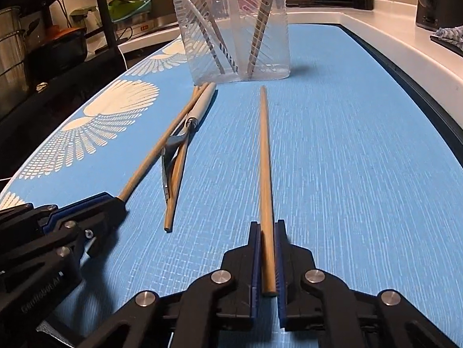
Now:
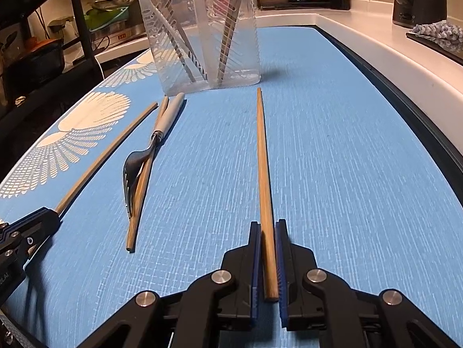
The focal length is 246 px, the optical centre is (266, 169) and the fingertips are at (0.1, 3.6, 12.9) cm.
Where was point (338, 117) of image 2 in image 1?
[366, 113]
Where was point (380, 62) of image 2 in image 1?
[405, 62]
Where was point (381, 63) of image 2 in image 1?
[406, 63]
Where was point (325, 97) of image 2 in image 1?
[353, 94]
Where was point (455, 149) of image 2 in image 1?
out of view
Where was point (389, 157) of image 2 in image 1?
[415, 152]
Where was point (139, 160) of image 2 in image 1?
[175, 144]
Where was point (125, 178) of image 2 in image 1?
[163, 161]
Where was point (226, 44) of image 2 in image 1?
[258, 37]
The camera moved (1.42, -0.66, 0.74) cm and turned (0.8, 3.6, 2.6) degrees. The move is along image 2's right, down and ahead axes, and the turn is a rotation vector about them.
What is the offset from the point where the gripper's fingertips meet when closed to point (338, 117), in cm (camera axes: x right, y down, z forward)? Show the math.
Same point in image 1: (366, 113)
Lens distortion: small
Without the rotation = (366, 113) rotated by (-0.8, -3.6, -2.6) degrees = (346, 114)
Shift in x = 346 - 338 = 8 px, too small to triangulate
Depth by eye ≈ 22.3 cm
Right of the camera ≈ 6.8 cm
Down from the camera ≈ -5.0 cm
From the fingertips = (right, down, depth) - fingertips = (6.8, -5.0, 22.3) - (0.1, 3.6, 12.9) = (6.7, -8.6, 9.4) cm
If I closed now, would that point be between the fingertips? no
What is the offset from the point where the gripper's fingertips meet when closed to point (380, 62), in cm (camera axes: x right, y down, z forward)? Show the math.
Same point in image 1: (405, 62)
Lens distortion: too large to triangulate
Depth by eye ≈ 26.7 cm
Right of the camera ≈ 14.5 cm
Down from the camera ≈ -13.6 cm
From the fingertips = (right, down, depth) - fingertips = (14.5, -13.6, 26.7) - (0.1, 3.6, 12.9) = (14.4, -17.2, 13.8) cm
If I closed now, would that point be between the fingertips? no
